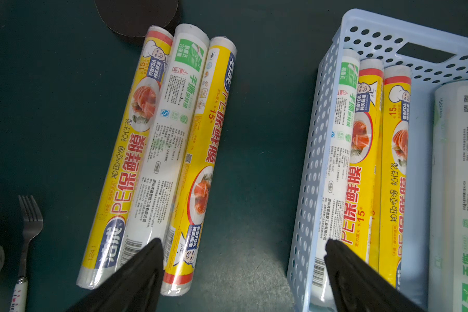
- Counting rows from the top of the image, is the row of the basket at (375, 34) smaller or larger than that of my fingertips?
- Smaller
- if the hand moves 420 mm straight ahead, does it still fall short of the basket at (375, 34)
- No
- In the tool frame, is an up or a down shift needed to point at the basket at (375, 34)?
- Up
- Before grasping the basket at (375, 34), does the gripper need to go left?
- No
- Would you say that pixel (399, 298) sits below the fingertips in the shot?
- Yes
